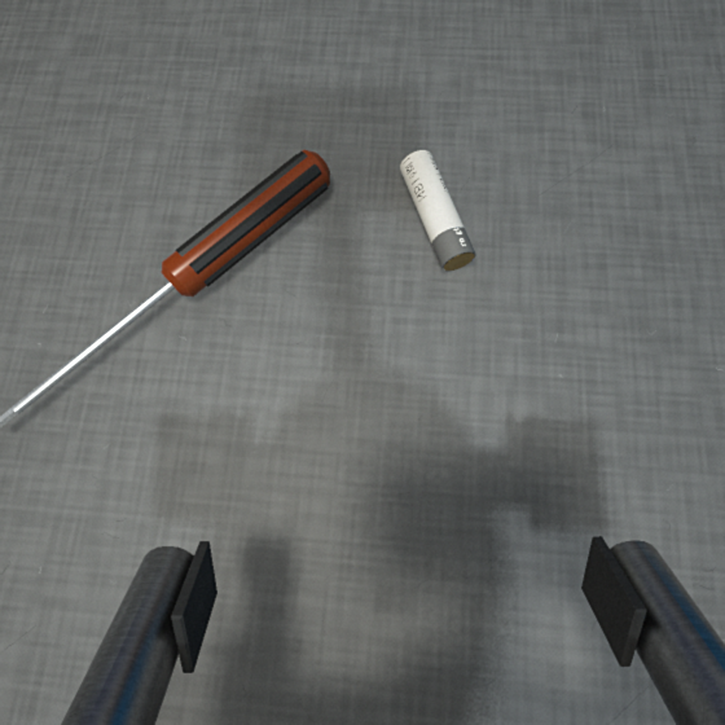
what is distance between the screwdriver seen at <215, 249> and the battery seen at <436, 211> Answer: 8.8 cm
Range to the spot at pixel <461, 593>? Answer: 18.2 cm
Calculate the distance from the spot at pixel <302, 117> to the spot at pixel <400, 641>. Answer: 22.0 cm
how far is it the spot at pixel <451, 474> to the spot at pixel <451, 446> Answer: 1.0 cm
